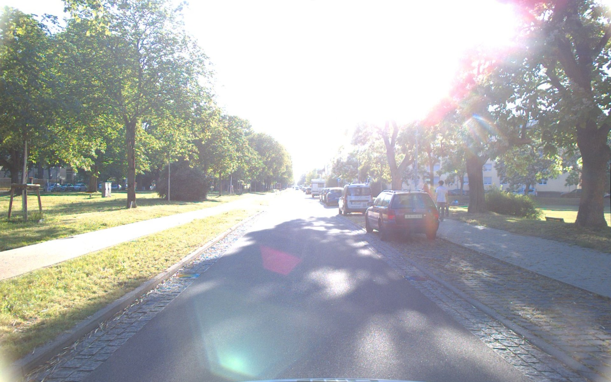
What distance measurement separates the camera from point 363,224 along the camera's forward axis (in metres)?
22.3

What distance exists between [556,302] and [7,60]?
15895mm

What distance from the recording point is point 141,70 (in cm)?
2588

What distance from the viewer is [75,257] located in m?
10.0

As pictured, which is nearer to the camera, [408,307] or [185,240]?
[408,307]

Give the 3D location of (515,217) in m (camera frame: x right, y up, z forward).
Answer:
(8.74, -1.21, 21.93)

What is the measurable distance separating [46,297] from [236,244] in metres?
7.66

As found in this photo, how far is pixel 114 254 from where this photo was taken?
425 inches

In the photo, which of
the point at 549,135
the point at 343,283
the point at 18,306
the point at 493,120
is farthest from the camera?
the point at 493,120

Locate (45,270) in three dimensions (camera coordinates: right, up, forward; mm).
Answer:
(-4328, -1282, 8387)

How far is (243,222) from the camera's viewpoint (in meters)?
22.0

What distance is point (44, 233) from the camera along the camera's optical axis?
13913 mm

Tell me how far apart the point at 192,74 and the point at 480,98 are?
1545 centimetres

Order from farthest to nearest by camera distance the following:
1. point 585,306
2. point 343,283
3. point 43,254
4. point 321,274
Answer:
point 43,254, point 321,274, point 343,283, point 585,306

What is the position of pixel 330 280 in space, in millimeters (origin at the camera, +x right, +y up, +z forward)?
(344, -1519, 8856)

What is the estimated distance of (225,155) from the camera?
44.6m

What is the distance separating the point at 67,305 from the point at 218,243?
822 cm

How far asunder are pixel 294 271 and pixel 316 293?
2058mm

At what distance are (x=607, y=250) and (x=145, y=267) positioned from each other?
10206 mm

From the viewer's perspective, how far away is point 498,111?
58.8ft

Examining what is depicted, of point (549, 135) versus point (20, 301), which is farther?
point (549, 135)

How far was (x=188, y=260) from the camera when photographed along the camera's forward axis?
35.2ft

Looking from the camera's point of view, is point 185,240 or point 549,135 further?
point 549,135
